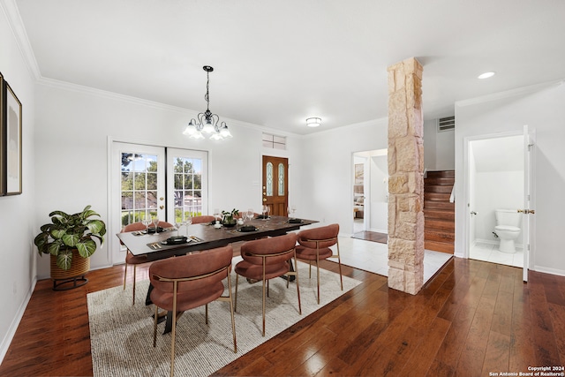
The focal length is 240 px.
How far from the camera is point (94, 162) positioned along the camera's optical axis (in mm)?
3574

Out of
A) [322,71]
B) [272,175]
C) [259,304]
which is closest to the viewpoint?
[259,304]

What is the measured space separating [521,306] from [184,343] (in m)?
3.30

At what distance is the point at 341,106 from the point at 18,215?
4.57 m

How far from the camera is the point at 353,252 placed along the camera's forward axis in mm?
4457

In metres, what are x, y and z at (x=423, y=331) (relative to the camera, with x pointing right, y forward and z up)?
(1.22, 2.06, -1.24)

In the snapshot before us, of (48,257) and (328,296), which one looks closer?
(328,296)

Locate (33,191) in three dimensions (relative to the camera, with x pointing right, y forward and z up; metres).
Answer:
(-3.23, 3.10, -0.03)

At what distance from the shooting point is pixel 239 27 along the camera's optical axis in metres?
2.17

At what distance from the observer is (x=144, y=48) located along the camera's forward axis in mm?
2490

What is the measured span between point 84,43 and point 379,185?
655cm

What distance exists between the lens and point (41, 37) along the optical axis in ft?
7.56

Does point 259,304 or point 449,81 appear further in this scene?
point 449,81

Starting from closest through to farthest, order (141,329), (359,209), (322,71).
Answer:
(141,329) < (322,71) < (359,209)

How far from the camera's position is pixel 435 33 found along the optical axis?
7.43ft

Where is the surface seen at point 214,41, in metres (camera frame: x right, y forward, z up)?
(-0.67, 2.37, 1.47)

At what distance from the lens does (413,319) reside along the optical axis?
7.39ft

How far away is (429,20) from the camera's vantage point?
2.08 metres

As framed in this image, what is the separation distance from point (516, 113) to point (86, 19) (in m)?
5.46

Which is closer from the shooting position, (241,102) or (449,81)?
(449,81)

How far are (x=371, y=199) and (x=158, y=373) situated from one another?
628 centimetres

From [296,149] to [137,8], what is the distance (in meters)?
5.06

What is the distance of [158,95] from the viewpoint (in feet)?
12.5
